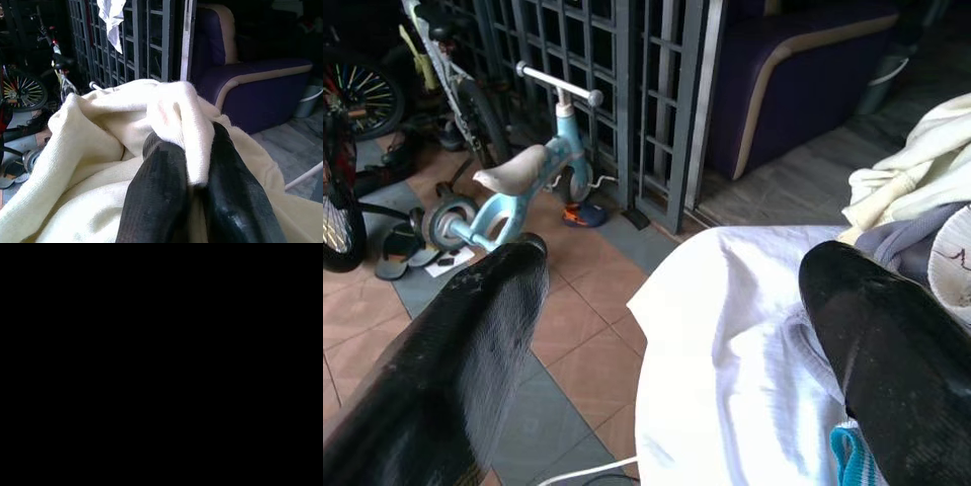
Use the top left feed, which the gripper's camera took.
- For this image, determine the depth of the cream knitted garment at x=87, y=173. No need to be exact.
- 100mm.
- I want the one farther from the camera, point x=6, y=190 or point x=139, y=154.
- Point x=6, y=190.
- Checking: how far is point x=167, y=67 from my camera right now? No need to be exact.
- 962mm.
- Tell me the distance from the camera to point x=127, y=73. No need to be exact.
- 1264mm.
- Along the viewing direction, how far away is point x=172, y=122? No need to be exact.
- 71mm.
- Tell me the distance from the viewpoint to point x=104, y=222. No need to be exact.
- 76mm.
- Less than 30mm from the camera: is that where point x=111, y=233 is? Yes or no?
- No.
